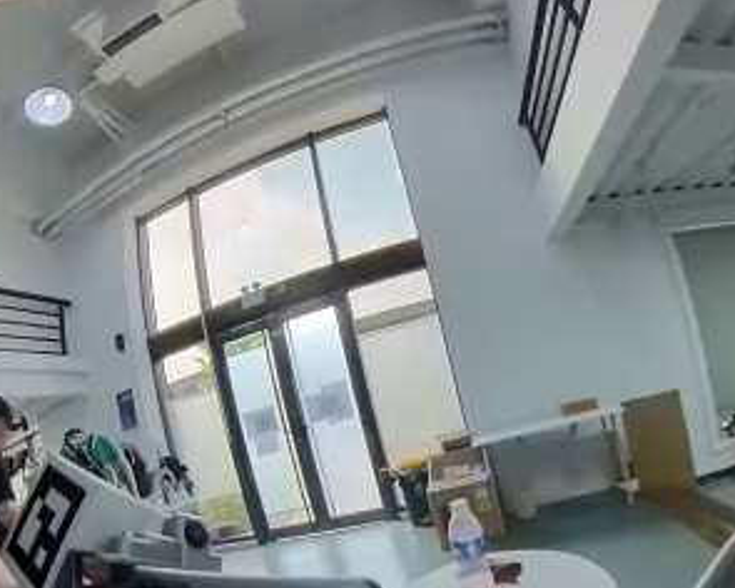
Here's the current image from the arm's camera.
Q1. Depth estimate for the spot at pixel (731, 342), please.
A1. 111.2 inches

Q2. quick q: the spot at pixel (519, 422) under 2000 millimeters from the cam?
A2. No

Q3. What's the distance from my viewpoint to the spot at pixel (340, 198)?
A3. 171.4 inches

